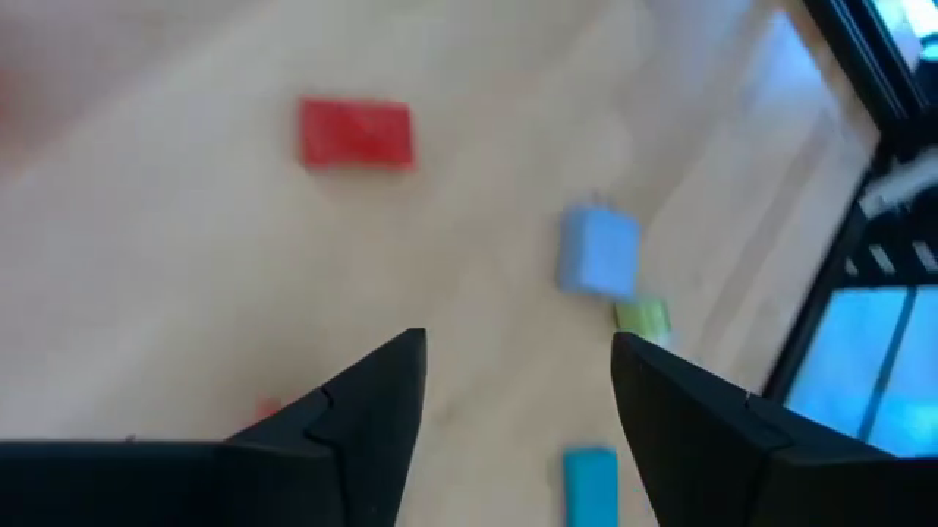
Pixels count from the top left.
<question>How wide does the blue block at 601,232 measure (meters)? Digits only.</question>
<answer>0.052</answer>
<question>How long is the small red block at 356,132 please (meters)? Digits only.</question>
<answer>0.060</answer>
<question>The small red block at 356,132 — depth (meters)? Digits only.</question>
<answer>0.258</answer>
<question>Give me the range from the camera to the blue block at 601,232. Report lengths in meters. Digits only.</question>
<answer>0.315</answer>
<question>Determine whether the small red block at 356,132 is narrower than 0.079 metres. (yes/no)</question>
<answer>yes</answer>
